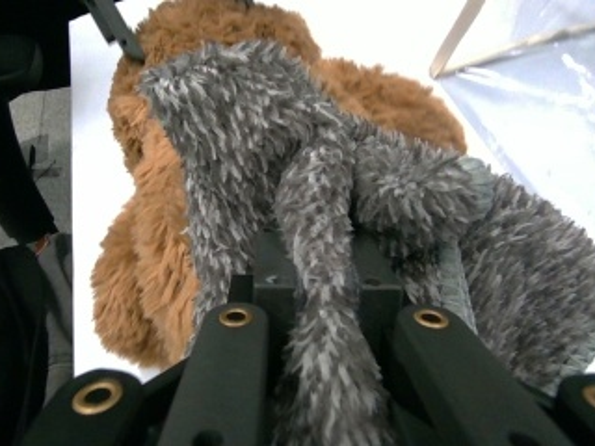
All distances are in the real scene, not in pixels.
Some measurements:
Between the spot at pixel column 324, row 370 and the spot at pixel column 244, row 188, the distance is 0.05 m.
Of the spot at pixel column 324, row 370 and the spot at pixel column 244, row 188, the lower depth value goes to the spot at pixel column 324, row 370.
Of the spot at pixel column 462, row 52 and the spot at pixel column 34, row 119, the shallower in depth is the spot at pixel column 462, row 52.
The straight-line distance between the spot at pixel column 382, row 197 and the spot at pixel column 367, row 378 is 0.04 m.
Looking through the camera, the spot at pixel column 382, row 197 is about 0.09 m away.
